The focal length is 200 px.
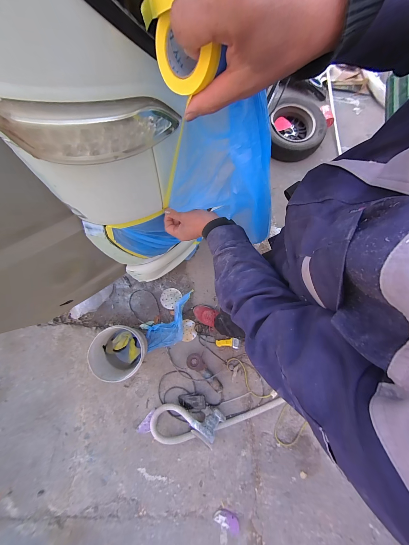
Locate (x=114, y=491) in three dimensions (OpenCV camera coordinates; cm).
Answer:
(-47.7, 116.2, 106.8)

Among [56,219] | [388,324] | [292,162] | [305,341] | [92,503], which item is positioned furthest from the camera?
[292,162]

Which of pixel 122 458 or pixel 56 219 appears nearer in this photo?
pixel 56 219

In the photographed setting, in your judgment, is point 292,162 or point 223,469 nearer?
point 223,469

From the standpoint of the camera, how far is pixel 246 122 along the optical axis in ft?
0.80

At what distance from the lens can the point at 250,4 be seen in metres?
0.14

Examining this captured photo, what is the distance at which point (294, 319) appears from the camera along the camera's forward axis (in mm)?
221

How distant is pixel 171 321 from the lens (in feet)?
4.34

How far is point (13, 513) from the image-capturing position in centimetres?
100.8

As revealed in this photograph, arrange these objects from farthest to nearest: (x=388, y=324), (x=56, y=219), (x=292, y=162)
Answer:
(x=292, y=162) → (x=56, y=219) → (x=388, y=324)

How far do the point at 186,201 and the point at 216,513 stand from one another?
159.5 centimetres

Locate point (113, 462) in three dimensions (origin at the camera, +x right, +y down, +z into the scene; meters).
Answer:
(-0.493, 1.035, 1.098)

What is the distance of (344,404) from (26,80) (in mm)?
382

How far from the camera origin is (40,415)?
1.13m

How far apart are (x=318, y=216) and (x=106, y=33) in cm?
28.4

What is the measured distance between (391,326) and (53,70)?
1.170 feet

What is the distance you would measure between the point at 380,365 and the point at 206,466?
143.2cm

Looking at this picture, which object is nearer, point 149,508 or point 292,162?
point 149,508

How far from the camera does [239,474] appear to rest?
1147mm

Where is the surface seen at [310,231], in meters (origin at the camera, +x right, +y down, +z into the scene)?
(0.131, -0.051, 0.249)

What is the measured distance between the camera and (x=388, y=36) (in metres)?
0.19

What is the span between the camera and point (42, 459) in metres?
1.07

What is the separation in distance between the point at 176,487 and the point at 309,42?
1654mm
